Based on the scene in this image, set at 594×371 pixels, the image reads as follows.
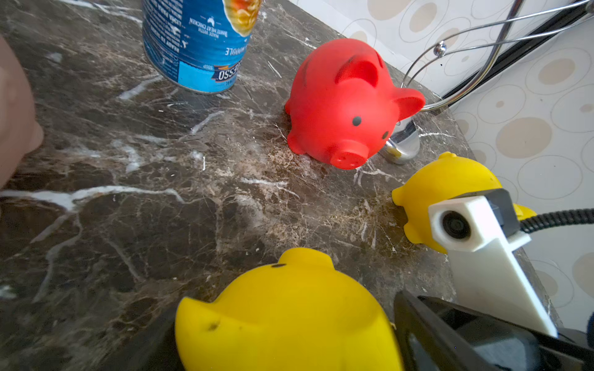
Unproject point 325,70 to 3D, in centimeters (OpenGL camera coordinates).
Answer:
(2.7, 9.0, -17.5)

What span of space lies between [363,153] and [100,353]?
0.686 feet

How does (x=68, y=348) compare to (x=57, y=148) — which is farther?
(x=57, y=148)

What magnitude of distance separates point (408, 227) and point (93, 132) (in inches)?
12.95

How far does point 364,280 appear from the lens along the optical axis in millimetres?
213

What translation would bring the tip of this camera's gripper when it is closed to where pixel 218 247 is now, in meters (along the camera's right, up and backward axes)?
(-0.057, 0.007, -0.059)

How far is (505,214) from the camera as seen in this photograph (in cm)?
14.0

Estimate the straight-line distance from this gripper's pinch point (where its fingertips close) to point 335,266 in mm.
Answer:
115

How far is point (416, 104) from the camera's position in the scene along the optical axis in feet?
0.587

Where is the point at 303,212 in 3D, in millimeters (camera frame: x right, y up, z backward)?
(9, -26, -206)

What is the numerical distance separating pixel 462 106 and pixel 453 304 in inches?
30.33

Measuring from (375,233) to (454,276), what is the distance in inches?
3.50

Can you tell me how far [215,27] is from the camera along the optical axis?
151mm

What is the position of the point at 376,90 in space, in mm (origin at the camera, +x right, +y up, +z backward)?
(65, 70, -165)

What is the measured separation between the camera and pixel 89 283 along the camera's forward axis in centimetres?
11.4

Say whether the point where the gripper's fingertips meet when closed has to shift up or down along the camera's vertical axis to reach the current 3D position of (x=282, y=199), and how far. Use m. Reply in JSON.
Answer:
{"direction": "up", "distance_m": 0.037}

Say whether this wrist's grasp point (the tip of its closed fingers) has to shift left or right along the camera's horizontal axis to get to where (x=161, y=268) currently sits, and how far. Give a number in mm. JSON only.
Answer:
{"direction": "left", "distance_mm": 84}

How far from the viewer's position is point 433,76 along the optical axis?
0.636 metres

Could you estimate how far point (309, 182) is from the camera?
22.6 cm

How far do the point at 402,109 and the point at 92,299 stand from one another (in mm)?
250

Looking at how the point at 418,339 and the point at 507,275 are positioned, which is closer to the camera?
the point at 418,339

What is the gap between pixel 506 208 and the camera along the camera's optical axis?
0.462 feet

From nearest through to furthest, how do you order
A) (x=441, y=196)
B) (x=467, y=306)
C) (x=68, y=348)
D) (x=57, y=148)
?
(x=68, y=348) → (x=57, y=148) → (x=467, y=306) → (x=441, y=196)

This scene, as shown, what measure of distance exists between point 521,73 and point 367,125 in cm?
74.9

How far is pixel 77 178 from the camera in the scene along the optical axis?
0.421 feet

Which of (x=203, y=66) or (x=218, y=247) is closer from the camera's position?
(x=218, y=247)

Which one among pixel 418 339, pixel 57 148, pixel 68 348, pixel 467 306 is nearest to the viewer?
pixel 418 339
